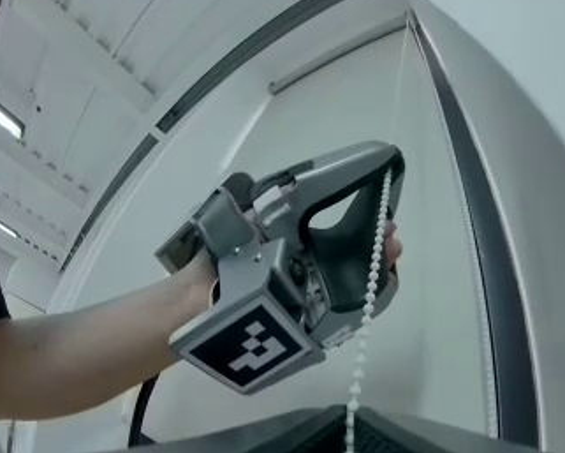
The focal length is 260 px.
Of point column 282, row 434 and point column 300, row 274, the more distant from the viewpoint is point column 300, row 274.
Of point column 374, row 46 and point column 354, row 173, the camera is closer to point column 354, row 173.
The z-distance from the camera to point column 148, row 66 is 67.7 inches.
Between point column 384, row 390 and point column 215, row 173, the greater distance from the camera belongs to point column 215, row 173.
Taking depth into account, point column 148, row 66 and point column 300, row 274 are 84.0 inches apart.
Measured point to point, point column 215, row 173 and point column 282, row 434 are 36.9 inches apart.
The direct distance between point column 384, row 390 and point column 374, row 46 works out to 47.2 inches.
